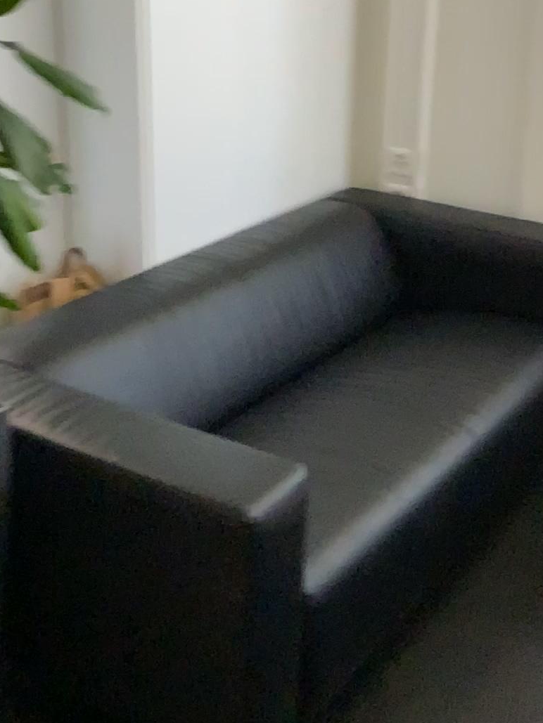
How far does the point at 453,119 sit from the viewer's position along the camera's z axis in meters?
3.36

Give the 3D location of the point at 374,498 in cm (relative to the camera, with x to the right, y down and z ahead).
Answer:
(20, 27, 226)

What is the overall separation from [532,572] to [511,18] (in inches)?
60.9

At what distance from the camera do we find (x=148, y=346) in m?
2.50

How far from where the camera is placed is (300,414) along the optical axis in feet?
8.52

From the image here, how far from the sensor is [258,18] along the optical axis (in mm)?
3028

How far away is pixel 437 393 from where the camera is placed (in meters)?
2.70

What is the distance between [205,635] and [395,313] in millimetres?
1589

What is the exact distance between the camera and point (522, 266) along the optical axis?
3115 mm

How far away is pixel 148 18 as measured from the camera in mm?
2542

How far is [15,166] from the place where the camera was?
1770 mm

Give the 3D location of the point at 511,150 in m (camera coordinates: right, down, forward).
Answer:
(0.72, -0.63, 3.29)

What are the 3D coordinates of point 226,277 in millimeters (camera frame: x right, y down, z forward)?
(-111, -211, 2807)

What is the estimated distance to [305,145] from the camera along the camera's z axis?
11.2ft
